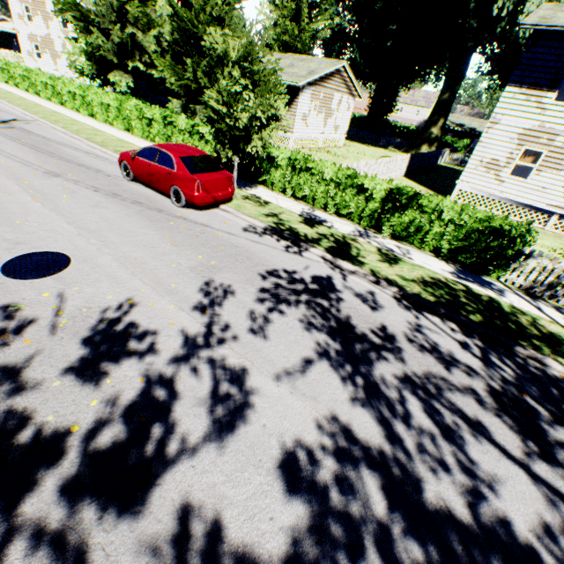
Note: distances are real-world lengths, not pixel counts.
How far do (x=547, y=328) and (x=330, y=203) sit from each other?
25.0 ft

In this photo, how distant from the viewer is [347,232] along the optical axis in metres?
10.1

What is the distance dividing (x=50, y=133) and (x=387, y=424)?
1981 centimetres

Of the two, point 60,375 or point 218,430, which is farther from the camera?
point 60,375

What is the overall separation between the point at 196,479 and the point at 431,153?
1221 inches

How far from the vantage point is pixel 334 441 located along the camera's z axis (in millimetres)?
3857

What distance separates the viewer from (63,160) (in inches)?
452

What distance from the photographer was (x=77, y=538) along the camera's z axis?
2678 mm

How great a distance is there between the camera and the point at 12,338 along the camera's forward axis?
171 inches

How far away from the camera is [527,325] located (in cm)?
697

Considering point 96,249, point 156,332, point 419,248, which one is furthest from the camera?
point 419,248

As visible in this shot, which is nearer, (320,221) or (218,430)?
(218,430)

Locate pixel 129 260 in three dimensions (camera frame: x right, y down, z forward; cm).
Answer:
(-355, -50, 655)

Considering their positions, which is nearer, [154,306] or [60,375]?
[60,375]

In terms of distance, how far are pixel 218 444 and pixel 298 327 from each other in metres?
2.63

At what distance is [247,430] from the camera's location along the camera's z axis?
3.78 meters

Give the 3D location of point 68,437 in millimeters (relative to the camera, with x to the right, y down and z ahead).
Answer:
(-2541, 1850, 3354)

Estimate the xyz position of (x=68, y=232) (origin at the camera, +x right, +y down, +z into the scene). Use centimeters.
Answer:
(-538, -125, 711)

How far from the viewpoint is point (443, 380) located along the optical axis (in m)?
5.15

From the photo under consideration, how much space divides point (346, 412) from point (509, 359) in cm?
424

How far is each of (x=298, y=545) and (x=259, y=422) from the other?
134 centimetres

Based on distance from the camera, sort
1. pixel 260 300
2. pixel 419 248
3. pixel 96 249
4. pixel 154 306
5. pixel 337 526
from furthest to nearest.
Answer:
pixel 419 248 > pixel 96 249 > pixel 260 300 > pixel 154 306 > pixel 337 526

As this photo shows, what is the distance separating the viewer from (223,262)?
7195mm
